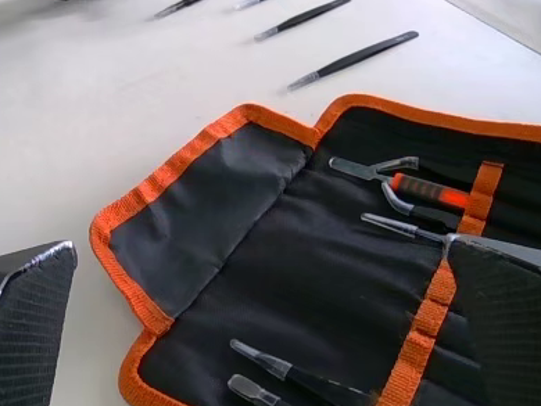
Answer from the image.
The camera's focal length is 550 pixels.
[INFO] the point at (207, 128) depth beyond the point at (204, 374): 3.7 inches
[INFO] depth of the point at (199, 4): 18.0 inches
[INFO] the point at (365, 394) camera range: 7.5 inches
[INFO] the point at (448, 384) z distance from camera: 7.5 inches
